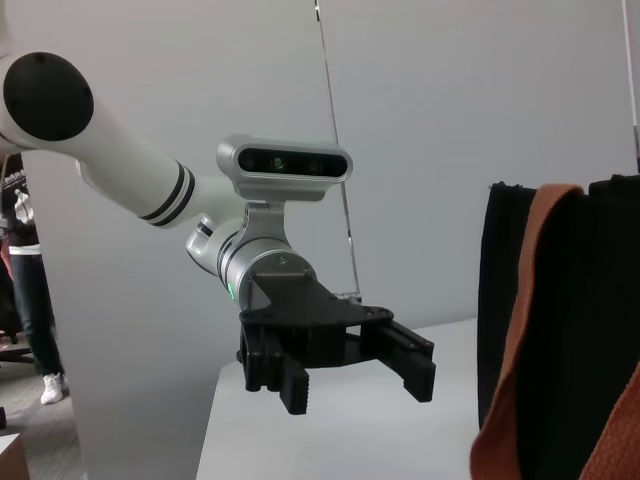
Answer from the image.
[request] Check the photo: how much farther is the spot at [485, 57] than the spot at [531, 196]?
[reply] 51.2 centimeters
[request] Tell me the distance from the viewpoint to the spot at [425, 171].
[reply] 82.8 centimeters
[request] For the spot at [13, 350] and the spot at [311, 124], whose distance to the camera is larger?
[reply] the spot at [13, 350]
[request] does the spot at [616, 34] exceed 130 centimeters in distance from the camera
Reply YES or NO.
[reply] NO
